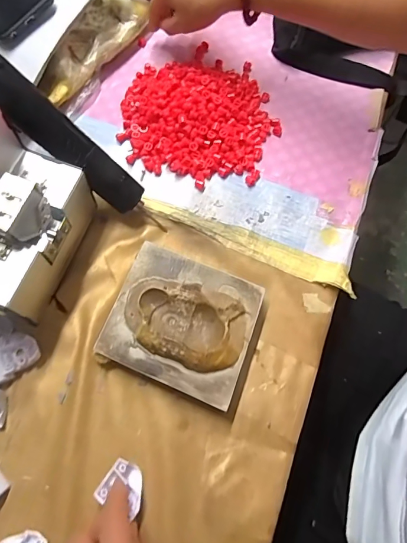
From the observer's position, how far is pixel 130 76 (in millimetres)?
438

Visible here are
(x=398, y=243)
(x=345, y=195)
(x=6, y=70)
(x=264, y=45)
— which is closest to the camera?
(x=6, y=70)

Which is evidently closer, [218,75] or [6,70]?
[6,70]

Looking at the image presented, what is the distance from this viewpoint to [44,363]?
34.5cm

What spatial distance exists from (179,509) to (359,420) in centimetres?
20.3

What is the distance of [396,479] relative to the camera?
364mm

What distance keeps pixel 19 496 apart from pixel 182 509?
123 millimetres

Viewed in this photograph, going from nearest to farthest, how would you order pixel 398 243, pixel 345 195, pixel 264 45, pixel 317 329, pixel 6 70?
pixel 6 70, pixel 317 329, pixel 345 195, pixel 264 45, pixel 398 243

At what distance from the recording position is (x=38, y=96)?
312mm

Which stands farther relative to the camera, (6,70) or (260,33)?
(260,33)

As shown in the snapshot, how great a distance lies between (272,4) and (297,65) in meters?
0.13

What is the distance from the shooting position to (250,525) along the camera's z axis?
1.082 ft

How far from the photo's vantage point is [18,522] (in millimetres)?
312

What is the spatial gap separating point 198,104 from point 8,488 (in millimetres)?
377

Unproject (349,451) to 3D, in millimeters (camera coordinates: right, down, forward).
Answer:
(134, 162, 414)

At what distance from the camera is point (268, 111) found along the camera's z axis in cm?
42.9

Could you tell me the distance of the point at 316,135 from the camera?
1.405ft

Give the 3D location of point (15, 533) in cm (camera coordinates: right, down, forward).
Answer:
(-13.8, 18.5, 30.9)

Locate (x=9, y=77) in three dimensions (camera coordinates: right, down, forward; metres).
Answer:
(-0.164, -0.165, 0.295)

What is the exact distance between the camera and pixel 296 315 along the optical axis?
371 mm

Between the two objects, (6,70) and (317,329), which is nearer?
(6,70)

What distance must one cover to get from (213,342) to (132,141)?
22.8 centimetres

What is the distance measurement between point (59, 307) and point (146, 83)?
0.876ft
